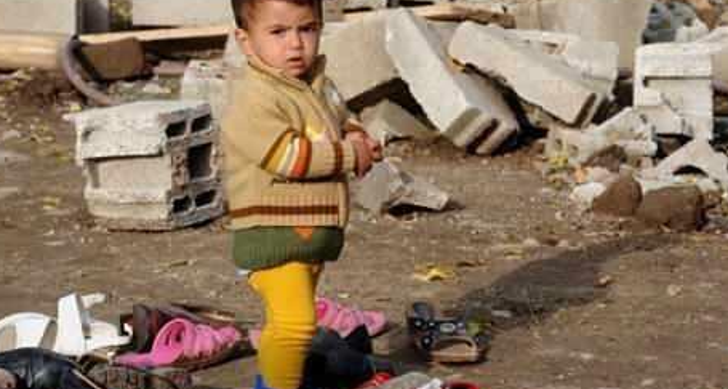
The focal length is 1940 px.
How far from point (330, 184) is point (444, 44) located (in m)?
5.22

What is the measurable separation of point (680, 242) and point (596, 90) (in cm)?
189

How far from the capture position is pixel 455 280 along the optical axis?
8.43 m

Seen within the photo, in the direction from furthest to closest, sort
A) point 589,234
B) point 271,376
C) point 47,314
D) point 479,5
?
point 479,5, point 589,234, point 47,314, point 271,376

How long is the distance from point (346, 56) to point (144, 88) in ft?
6.84

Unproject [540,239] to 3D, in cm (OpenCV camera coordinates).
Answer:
(83, 21, 919)

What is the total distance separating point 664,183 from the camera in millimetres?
9859

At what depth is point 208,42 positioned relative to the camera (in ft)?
44.9

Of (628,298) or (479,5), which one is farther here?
(479,5)

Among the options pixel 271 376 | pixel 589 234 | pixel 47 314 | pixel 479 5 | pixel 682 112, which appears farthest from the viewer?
pixel 479 5

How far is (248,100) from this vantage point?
235 inches

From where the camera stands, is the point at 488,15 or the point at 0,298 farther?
the point at 488,15

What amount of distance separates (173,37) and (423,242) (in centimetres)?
483

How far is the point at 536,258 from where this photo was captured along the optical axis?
881 centimetres

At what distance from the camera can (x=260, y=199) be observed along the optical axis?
602 cm

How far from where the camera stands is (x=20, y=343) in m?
7.11

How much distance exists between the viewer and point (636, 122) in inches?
419

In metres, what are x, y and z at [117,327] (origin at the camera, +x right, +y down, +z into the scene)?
(-0.92, 0.50, 7.23)

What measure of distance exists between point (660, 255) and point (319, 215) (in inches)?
125

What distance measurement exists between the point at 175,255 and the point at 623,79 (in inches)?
152

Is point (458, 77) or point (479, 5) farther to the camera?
point (479, 5)

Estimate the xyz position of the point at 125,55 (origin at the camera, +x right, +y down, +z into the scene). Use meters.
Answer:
(-1.59, -0.93, 12.94)

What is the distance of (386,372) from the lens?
660 centimetres
